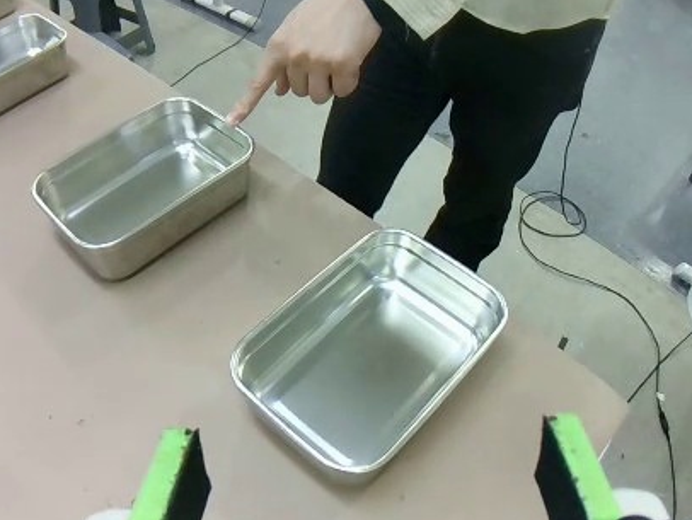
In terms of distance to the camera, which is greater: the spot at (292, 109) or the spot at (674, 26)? The spot at (674, 26) is deeper.
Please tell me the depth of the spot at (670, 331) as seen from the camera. Close to 1.62 m.
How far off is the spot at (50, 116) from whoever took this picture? Roughly 0.65 m from the viewpoint.
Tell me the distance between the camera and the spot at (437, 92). About 0.99 m.
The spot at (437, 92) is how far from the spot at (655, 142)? Roughly 1.61 m in a straight line.
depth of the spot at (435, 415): It's about 0.44 m away.
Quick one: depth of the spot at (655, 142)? 2.18 m from the camera.
